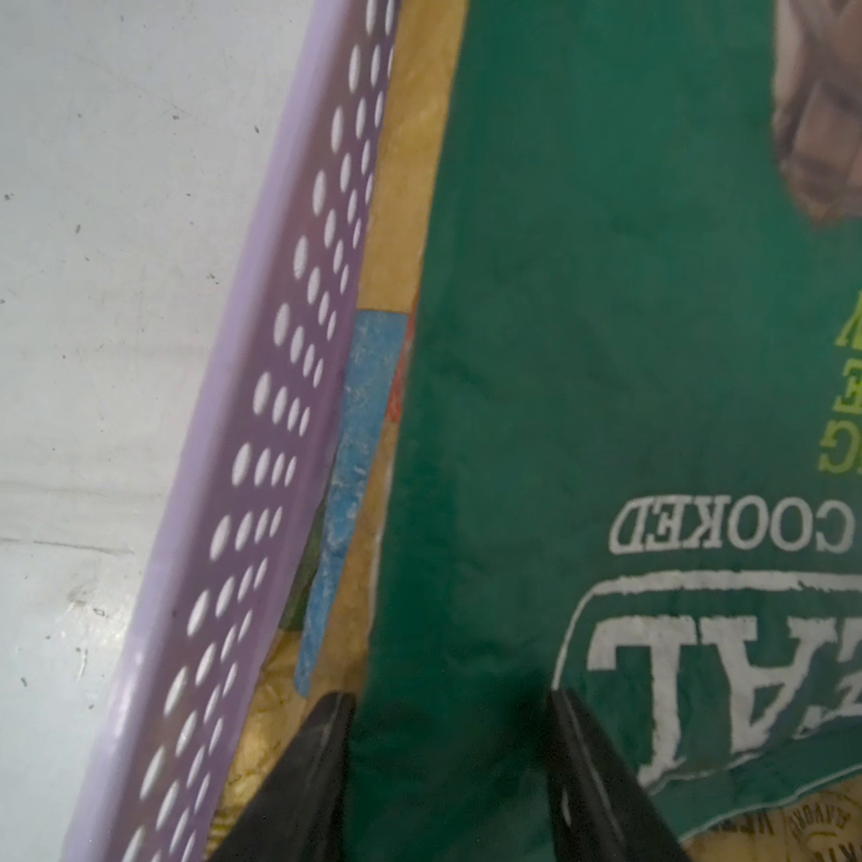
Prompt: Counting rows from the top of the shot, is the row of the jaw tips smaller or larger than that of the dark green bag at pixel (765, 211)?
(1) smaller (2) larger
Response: 2

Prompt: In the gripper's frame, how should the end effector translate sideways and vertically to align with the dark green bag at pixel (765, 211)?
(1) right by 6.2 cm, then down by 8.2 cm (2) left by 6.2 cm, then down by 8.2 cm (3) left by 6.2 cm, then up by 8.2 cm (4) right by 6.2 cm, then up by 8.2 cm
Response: 4

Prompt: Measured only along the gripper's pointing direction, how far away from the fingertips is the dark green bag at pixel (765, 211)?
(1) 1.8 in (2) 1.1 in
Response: 1

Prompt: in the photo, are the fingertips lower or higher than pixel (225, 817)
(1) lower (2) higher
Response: 2

